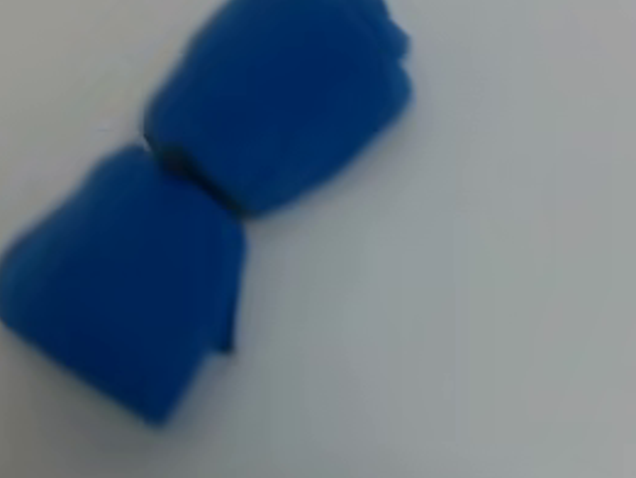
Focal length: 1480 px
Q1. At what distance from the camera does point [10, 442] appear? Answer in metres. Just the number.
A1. 0.50

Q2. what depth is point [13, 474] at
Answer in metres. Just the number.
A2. 0.50

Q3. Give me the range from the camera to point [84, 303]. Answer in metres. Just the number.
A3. 0.46

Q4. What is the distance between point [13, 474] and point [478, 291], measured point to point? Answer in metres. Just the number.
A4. 0.16

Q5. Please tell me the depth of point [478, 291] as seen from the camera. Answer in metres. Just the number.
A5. 0.49

